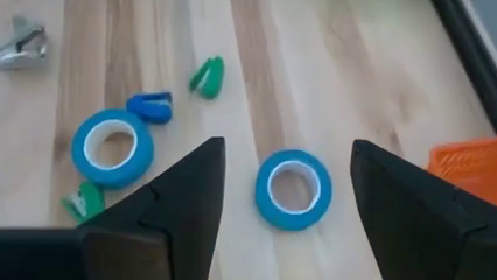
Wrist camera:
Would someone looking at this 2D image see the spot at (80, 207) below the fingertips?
yes
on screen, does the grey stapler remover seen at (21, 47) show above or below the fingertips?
above
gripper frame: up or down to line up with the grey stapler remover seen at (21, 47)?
down
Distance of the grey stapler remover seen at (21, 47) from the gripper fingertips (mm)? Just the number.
338
